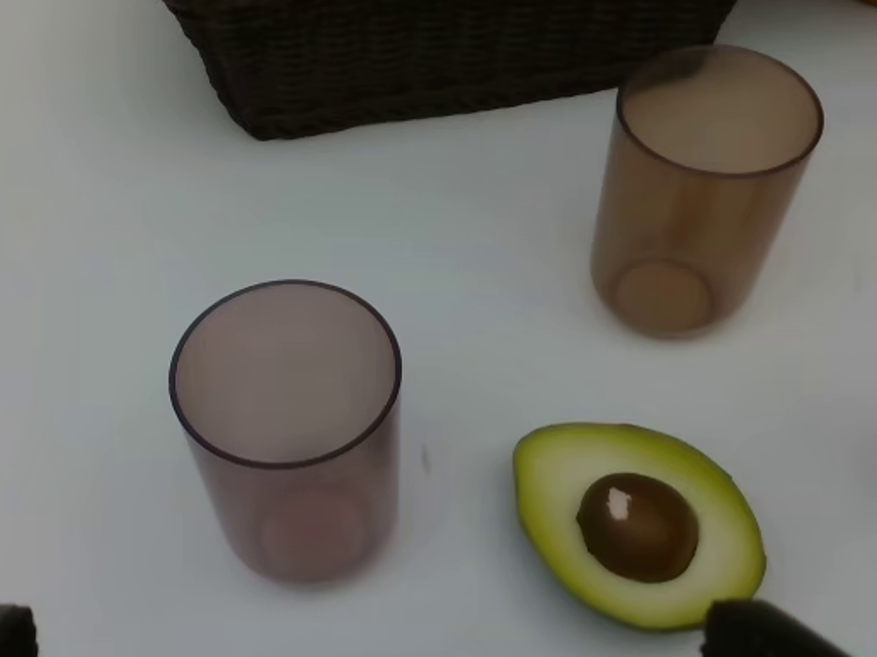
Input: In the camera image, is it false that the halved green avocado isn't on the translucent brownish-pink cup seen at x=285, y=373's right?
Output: yes
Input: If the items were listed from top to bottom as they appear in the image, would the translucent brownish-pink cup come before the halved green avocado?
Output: yes
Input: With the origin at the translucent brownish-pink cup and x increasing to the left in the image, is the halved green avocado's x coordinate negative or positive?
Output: negative
